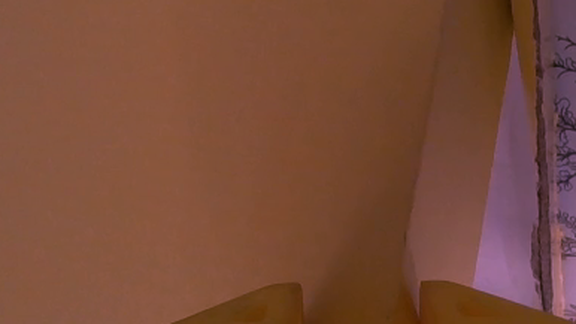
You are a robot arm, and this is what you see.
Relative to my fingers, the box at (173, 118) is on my left.
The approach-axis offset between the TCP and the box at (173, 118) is four centimetres.
